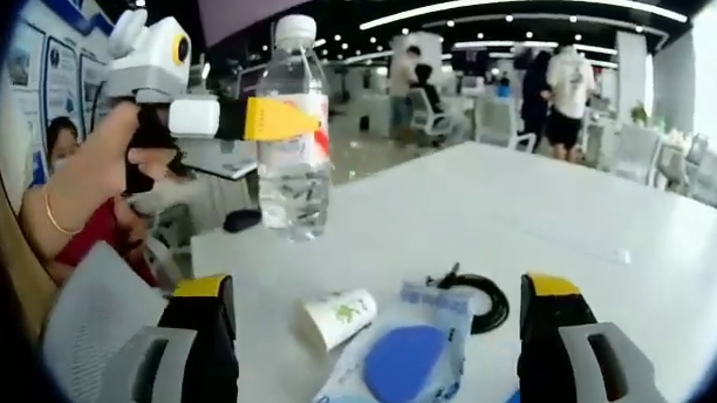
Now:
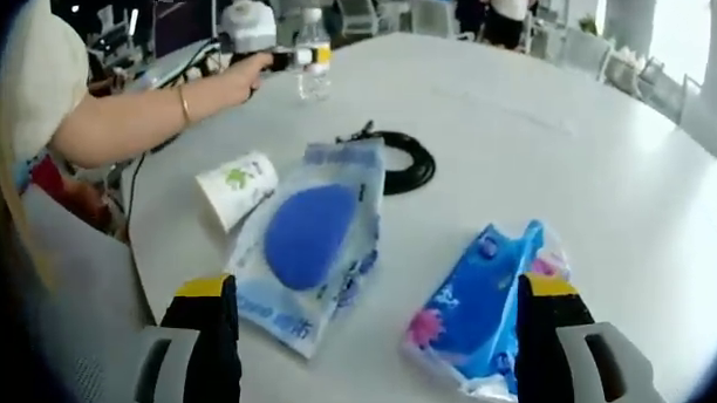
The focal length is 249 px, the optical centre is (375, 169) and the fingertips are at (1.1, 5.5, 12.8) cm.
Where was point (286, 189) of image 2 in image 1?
[384, 322]
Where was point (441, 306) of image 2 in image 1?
out of view
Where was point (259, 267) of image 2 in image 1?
[358, 385]
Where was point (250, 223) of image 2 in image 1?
[350, 348]
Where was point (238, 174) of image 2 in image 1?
[346, 310]
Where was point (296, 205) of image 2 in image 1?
[394, 339]
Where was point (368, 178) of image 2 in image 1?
[458, 324]
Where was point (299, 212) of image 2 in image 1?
[395, 345]
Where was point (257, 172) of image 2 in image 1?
[362, 309]
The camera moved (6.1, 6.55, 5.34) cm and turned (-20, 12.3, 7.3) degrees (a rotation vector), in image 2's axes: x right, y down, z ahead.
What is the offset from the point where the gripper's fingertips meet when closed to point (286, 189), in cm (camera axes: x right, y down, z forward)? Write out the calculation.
Match in image 1: (384, 322)
Lens distortion: too large to triangulate
Estimated depth: about 25.5 cm
Right of the camera: about -9.5 cm
Down from the camera: about 2.1 cm
From the fingertips = (right, down, depth) - fingertips = (-9.5, 2.1, 25.5) - (1.1, 5.5, 12.8) = (-10.6, -3.4, 12.7) cm
Is that point where the fingertips would close? no
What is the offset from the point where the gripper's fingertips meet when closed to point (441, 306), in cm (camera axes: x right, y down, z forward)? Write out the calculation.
Match in image 1: out of view, so can't triangulate
Estimated depth: about 15.6 cm
Right of the camera: about 4.7 cm
Down from the camera: about 9.9 cm
From the fingertips = (right, down, depth) - fingertips = (4.7, 9.9, 15.6) - (1.1, 5.5, 12.8) = (3.6, 4.4, 2.8) cm
Is that point where the fingertips would close? no
